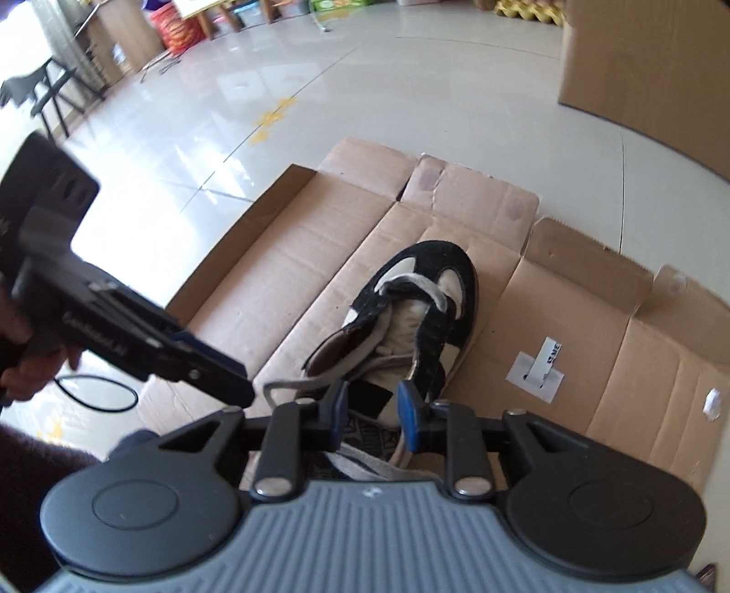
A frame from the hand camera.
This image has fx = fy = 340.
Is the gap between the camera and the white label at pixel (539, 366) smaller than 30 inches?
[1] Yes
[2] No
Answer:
1
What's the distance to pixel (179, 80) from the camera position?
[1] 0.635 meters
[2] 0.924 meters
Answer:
2
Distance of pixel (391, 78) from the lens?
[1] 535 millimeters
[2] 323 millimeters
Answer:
1
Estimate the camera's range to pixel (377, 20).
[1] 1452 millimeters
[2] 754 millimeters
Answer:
2
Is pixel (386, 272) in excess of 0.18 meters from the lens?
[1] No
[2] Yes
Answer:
2
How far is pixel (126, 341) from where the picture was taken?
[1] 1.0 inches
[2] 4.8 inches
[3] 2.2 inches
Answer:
2
